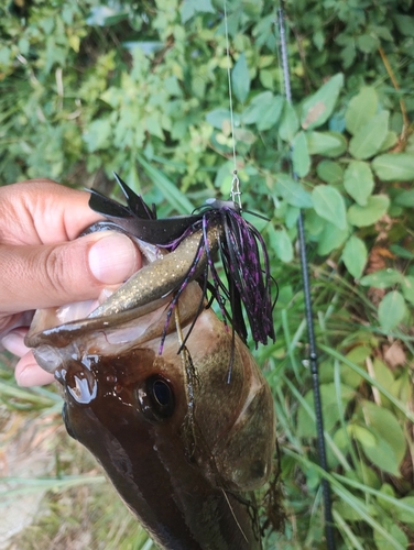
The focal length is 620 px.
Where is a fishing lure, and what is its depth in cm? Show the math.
Position in the image: (230, 251)
Edge pixels: (91, 191), (274, 301)
Span in pixels = sqrt((274 - 91)**2 + (301 - 191)**2) = 214 px
True span ~ 6.9 cm
Distance from the camera = focal length * true span / span in pixels = 620 * 6.9 / 214 = 20.0 cm
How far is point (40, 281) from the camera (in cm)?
22.2
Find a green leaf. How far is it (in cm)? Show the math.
Position in the image: (385, 428)
Edge pixels: (366, 400), (404, 454)
Span in pixels = sqrt((404 - 366)**2 + (454 - 400)**2) = 66 px
True span ~ 3.7 cm
Distance from the camera = focal length * true span / span in pixels = 620 * 3.7 / 66 = 34.8 cm
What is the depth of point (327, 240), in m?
0.332
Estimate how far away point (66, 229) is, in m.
0.290
